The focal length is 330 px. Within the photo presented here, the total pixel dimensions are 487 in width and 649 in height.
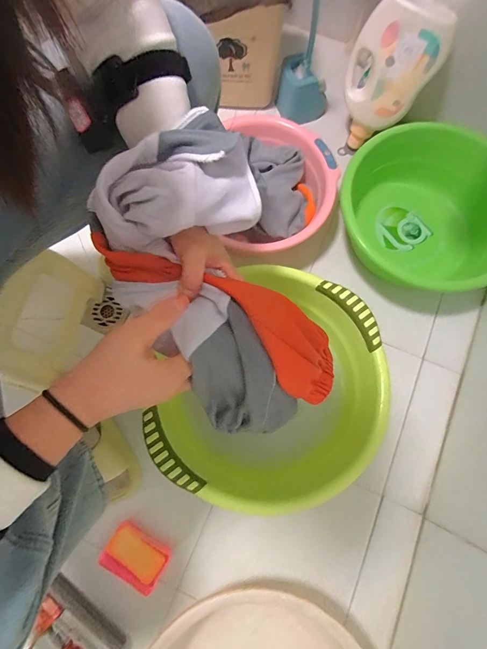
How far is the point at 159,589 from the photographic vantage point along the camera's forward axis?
617 millimetres

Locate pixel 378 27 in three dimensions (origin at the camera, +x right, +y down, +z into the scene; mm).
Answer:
(281, -619, 692)

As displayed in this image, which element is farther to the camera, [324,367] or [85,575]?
[85,575]

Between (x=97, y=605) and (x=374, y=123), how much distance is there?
1.16 metres

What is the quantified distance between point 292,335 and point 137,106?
27.3 centimetres

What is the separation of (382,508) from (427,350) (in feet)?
1.16

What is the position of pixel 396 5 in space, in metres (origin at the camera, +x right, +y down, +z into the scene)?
(0.303, -0.632, 0.657)

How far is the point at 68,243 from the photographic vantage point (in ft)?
2.62

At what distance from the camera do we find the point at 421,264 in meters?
0.86

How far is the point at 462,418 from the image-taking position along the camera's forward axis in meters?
0.70

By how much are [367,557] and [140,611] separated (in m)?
0.43

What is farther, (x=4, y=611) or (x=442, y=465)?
(x=442, y=465)

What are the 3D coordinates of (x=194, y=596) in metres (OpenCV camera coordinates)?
(-0.090, 0.500, 0.609)

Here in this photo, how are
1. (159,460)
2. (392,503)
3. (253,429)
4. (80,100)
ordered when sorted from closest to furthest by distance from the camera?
(80,100), (253,429), (159,460), (392,503)

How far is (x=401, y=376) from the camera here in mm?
746

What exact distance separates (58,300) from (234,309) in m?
0.46

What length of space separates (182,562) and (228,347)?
56.1 cm

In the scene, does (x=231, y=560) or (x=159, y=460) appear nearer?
(x=159, y=460)

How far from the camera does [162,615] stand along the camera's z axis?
1.960 ft

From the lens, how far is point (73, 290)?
651mm

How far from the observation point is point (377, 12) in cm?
68.4

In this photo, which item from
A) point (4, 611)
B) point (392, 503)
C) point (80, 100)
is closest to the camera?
point (4, 611)

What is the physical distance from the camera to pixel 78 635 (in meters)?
0.56
